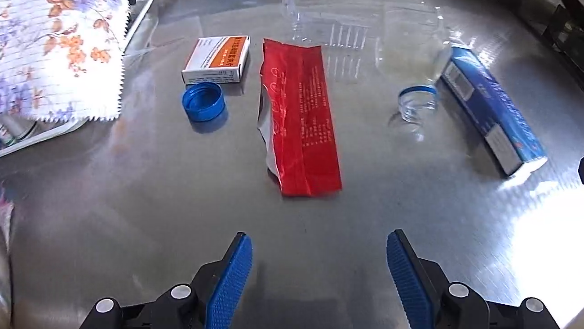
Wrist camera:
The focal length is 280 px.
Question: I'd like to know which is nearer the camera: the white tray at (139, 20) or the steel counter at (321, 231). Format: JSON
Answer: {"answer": "steel counter"}

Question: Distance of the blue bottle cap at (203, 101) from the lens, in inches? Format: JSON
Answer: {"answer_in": 7.7}

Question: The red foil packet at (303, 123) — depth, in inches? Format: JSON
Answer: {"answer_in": 7.2}

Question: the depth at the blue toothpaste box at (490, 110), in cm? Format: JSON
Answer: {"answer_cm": 18.6}

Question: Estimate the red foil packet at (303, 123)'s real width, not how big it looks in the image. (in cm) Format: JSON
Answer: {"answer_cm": 5.1}

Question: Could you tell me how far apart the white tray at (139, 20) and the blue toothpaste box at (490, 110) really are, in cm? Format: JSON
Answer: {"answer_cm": 38.1}

